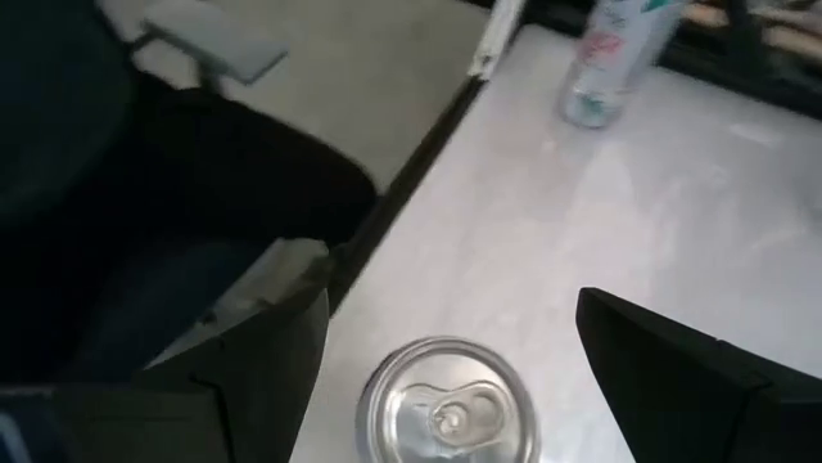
Query: Quick check: fingertips to the can at (632,25), along the approach axis, how far? Give it in m. Roughly is fine. Answer in JSON.
Result: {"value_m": 0.23}
Query: From the wrist cam's point of view, where is the can at (632,25) relative to the gripper's aim, horizontally and vertically? Give it in m. Roughly is fine. Answer in JSON. Count left and up as positive.
Result: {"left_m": -0.14, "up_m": 0.09}
